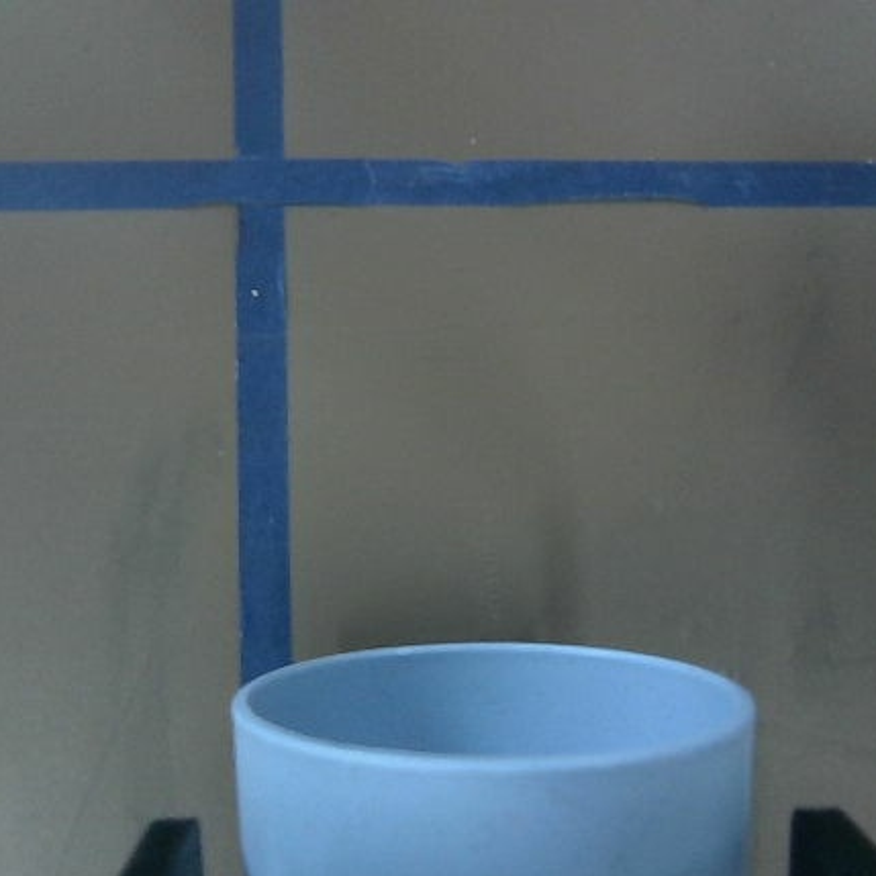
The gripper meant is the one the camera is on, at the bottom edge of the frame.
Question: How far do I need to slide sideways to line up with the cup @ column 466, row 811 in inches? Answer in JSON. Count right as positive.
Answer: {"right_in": -0.2}

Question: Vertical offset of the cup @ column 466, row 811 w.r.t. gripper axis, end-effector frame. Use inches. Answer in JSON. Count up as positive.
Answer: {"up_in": 1.0}

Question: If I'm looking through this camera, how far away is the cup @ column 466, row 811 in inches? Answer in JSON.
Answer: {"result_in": 4.4}

